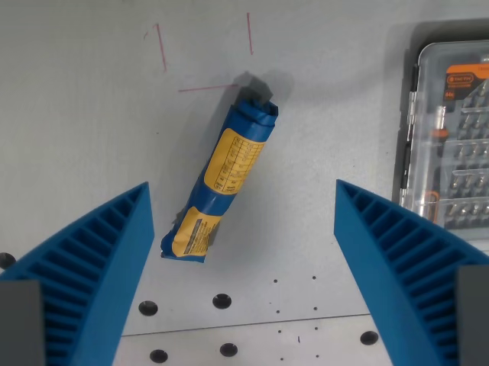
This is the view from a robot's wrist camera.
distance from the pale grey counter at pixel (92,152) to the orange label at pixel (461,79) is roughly 28.8 cm
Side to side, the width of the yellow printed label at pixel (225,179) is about 2.9 cm.
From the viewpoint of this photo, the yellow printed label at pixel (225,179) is 34.7 cm away.
